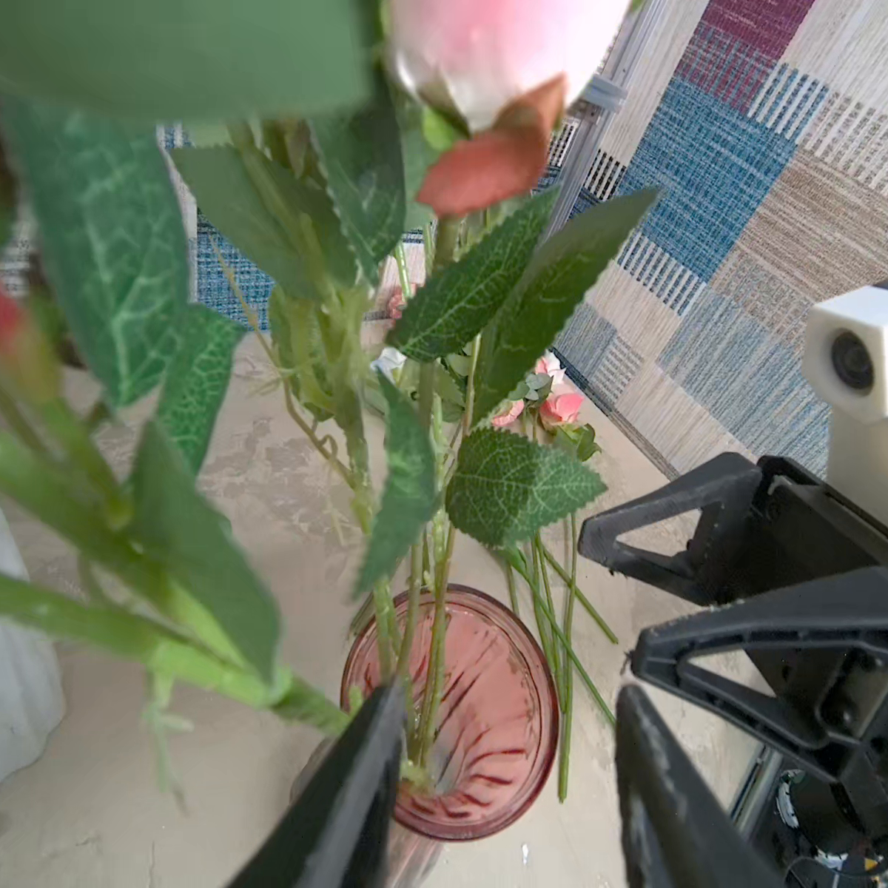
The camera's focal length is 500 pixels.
Input: remaining TCP advance to the pink tulip at (x=476, y=53)? Roughly is fine. Use a full sentence.
Output: Moving straight along its axis, the tool tip reaches the level of the pink tulip at (x=476, y=53) after 2 cm.
Input: How far do you have to raise or lower the gripper, in its own frame, to point straight at the pink tulip at (x=476, y=53)? Roughly is fine. Use a full sentence.
Output: In the eye-in-hand camera, the up/down gap between the gripper's aim and the pink tulip at (x=476, y=53) is 10 cm up.
Input: How far ahead, along the approach direction, is the vase at (x=496, y=719) from the gripper fingers? Roughly is fine. Use a full sentence.
Output: Ignoring sideways offset, the vase at (x=496, y=719) is ahead of the fingertips along the gripper's axis by 10 cm.
